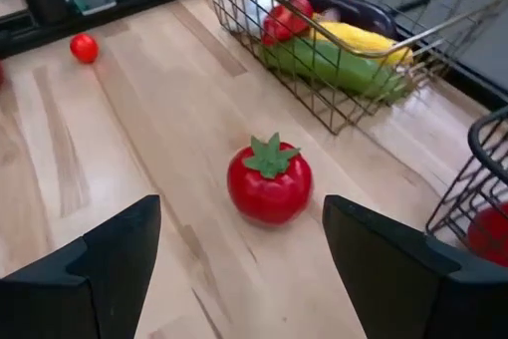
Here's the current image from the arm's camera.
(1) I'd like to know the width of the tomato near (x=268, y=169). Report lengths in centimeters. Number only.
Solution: 6.5
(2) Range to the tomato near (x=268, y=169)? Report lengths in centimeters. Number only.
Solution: 24.1
